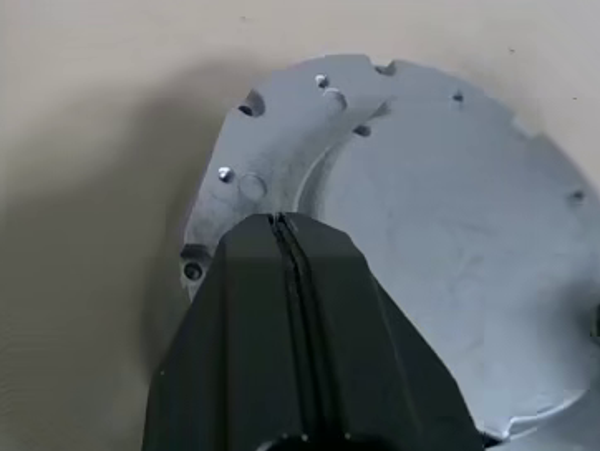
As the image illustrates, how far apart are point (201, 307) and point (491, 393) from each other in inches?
2.43

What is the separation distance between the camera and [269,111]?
0.392 ft

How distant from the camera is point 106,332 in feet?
0.38

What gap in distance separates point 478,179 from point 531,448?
0.05 m

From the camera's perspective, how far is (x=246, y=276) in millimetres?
74

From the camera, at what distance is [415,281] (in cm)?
11.3

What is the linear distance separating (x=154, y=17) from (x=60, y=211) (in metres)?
0.06

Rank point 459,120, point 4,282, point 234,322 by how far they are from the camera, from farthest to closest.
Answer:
point 459,120
point 4,282
point 234,322

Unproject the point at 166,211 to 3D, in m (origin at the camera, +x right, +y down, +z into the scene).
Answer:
(-0.027, -0.003, 0.131)

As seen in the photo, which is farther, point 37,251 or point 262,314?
point 37,251

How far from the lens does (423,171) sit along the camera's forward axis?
4.88 inches

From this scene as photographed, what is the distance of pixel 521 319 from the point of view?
0.396 feet

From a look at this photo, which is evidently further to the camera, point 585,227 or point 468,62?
point 468,62

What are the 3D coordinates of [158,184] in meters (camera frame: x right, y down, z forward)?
(-0.029, -0.008, 0.132)

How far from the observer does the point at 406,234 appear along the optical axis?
0.379 ft

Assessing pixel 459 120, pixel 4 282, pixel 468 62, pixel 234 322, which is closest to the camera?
pixel 234 322

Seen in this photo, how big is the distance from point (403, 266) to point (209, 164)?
0.121 ft

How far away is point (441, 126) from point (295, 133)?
32mm

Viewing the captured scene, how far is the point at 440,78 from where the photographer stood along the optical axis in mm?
141

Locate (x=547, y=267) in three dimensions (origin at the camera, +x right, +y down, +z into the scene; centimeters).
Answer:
(4.6, 0.8, 12.8)

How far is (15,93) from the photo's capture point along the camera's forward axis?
0.388ft

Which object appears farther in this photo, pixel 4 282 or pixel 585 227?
pixel 585 227

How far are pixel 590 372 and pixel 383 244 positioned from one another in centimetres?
4.6
